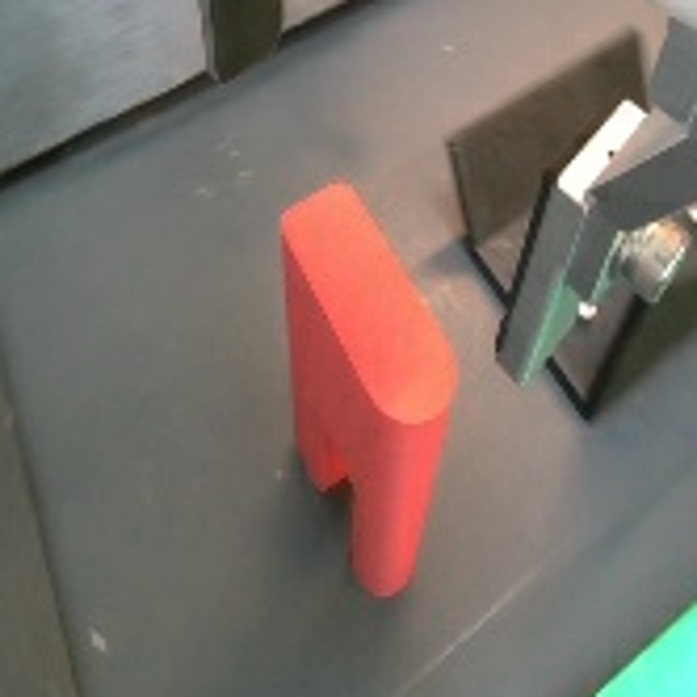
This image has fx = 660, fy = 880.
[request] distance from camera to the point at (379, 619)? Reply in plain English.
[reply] Close to 243 mm.
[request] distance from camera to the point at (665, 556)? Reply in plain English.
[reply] Close to 256 mm.
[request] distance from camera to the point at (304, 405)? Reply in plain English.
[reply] Close to 235 mm.
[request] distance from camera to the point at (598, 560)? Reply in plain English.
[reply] Close to 254 mm.
